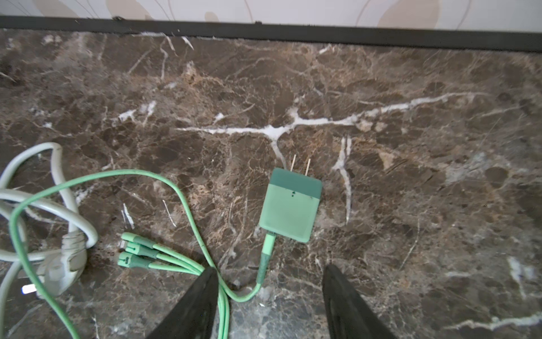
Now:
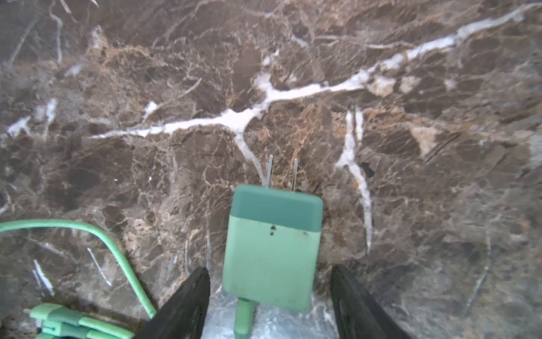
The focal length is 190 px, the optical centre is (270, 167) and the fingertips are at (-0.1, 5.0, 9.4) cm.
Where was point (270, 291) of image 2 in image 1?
[287, 227]
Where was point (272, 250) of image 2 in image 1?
[291, 205]
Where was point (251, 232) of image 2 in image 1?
[280, 194]
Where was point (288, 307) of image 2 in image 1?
[295, 245]
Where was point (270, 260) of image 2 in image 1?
[289, 210]
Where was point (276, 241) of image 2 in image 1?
[294, 200]
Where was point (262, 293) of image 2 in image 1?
[282, 228]
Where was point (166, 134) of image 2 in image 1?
[227, 134]
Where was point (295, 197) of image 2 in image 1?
[308, 178]
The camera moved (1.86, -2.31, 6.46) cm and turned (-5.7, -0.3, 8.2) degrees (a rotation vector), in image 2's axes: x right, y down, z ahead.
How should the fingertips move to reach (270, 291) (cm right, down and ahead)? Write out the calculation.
Match in image 1: (287, 227)
Lens distortion: small
With the camera's turn undone = (287, 227) rotated by (5.7, 0.3, -8.2) degrees = (294, 204)
Disparity in y = 204 - 291 = -87 px
Pixels from centre = 204 - 167 = 37 px
Depth = (focal length * move down - pixels from centre * move ahead) / disparity = (190 * (-2.31) - 37 * 6.46) / (-87) = (-438.9 - 239.02) / (-87) = -677.92 / (-87) = 7.8 cm
Right of the camera ≈ 0.0 cm
Down from the camera ≈ 4.8 cm
Offset = (right, down, depth) - fingertips = (0.0, 4.8, 7.8) - (-0.1, 5.0, 9.4) = (0.1, -0.2, -1.6) cm
Between the fingers? yes
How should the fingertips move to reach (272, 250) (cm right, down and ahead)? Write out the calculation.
Match in image 1: (291, 205)
Lens distortion: small
With the camera's turn undone = (291, 205) rotated by (5.7, 0.3, -8.2) degrees = (296, 182)
Disparity in y = 182 - 250 = -68 px
Pixels from centre = 182 - 167 = 15 px
Depth = (focal length * move down - pixels from centre * move ahead) / disparity = (190 * (-2.31) - 15 * 6.46) / (-68) = (-438.9 - 96.9) / (-68) = -535.8 / (-68) = 7.9 cm
Right of the camera ≈ 0.1 cm
Down from the camera ≈ 3.2 cm
Offset = (right, down, depth) - fingertips = (0.1, 3.2, 7.9) - (-0.1, 5.0, 9.4) = (0.2, -1.8, -1.5) cm
Between the fingers? no
